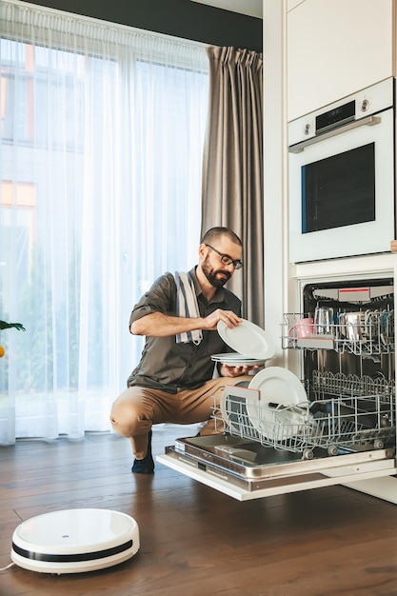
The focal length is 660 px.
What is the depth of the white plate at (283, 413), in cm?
254.3
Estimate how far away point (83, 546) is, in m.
1.938
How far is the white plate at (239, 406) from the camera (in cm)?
255.3
